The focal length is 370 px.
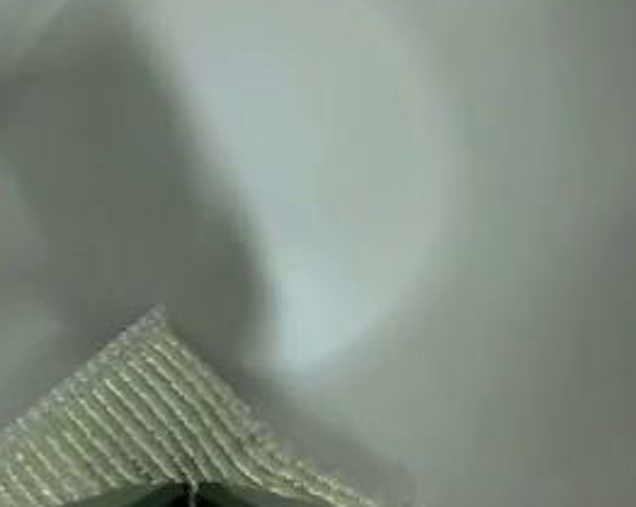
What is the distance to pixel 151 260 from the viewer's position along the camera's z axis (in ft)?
0.401

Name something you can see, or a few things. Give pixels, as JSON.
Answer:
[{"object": "pale grey faceted pan", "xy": [399, 66]}, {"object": "yellow-green mesh scrubber", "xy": [120, 430]}]

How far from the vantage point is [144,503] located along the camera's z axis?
7.3cm

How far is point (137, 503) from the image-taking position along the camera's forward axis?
72mm

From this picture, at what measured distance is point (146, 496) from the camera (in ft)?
0.253
